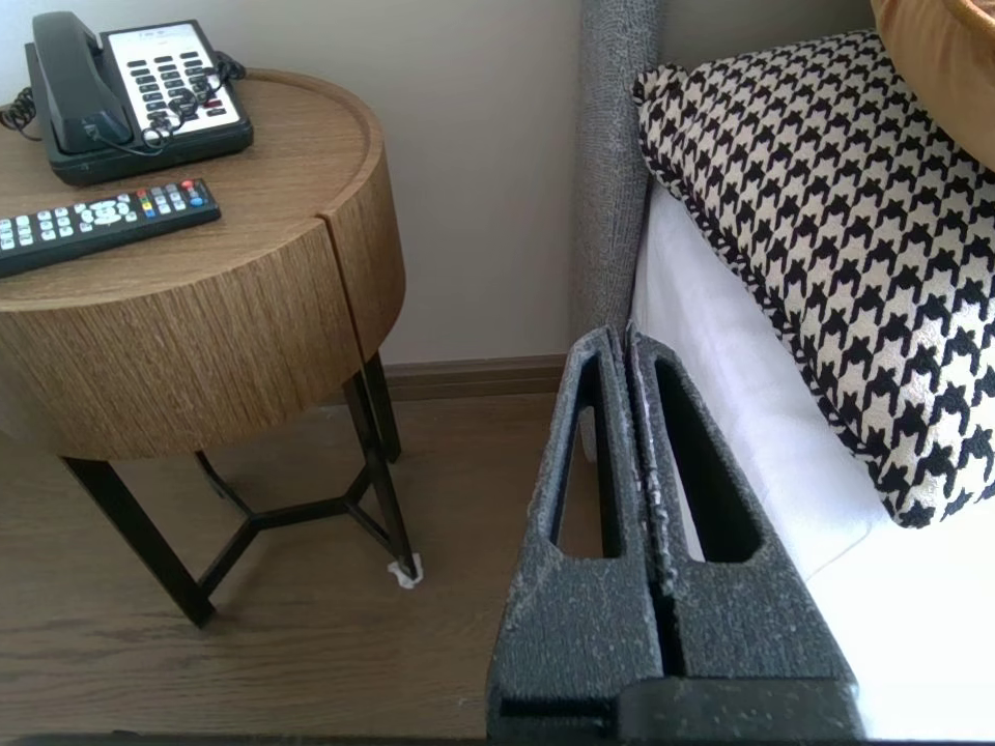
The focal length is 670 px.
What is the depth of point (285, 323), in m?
0.513
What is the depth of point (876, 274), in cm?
32.8
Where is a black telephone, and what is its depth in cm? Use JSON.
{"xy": [133, 99], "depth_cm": 56.8}
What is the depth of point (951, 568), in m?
0.319
